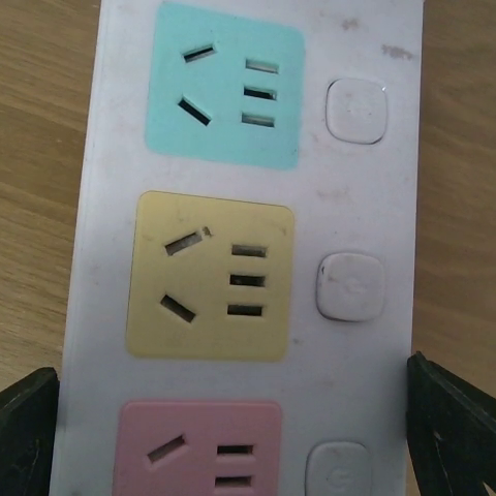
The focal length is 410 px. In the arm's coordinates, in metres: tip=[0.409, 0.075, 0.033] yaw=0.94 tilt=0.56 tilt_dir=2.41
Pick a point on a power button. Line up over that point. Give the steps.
Power button: at (338, 465)
Spot straight below the gripper: (235, 388)
Error right in the image ≈ 0.022 m
Error up in the image ≈ -0.015 m
Image right, in the arm's axes = (cos(yaw), sin(yaw)) = (cos(0.94), sin(0.94)) = (0.590, 0.808)
Image up, in the arm's axes = (-sin(yaw), cos(yaw)) = (-0.808, 0.590)
Move = error right × image right + error up × image up = 0.022 × (0.590, 0.808) + (-0.015) × (-0.808, 0.590) = (0.025, 0.009) m
Target = tip + move = (0.409, 0.075) + (0.025, 0.009) = (0.434, 0.084) m
Distance to move = √(0.025² + 0.009²) = 0.027 m
Lined up already (within 0.02 m)? 0.027 ≥ 0.02, so no
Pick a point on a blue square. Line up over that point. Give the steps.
Blue square: at (225, 87)
Spot straight below the gripper: (235, 388)
Error right in the image ≈ -0.001 m
Error up in the image ≈ 0.067 m
Image right, in the arm's axes = (cos(yaw), sin(yaw)) = (cos(0.94), sin(0.94)) = (0.590, 0.808)
Image up, in the arm's axes = (-sin(yaw), cos(yaw)) = (-0.808, 0.590)
Move = error right × image right + error up × image up = -0.001 × (0.590, 0.808) + 0.067 × (-0.808, 0.590) = (-0.055, 0.039) m
Target = tip + move = (0.409, 0.075) + (-0.055, 0.039) = (0.354, 0.114) m
Distance to move = √((-0.055)² + 0.039²) = 0.067 m
Lined up already (within 0.02 m)? 0.067 ≥ 0.02, so no
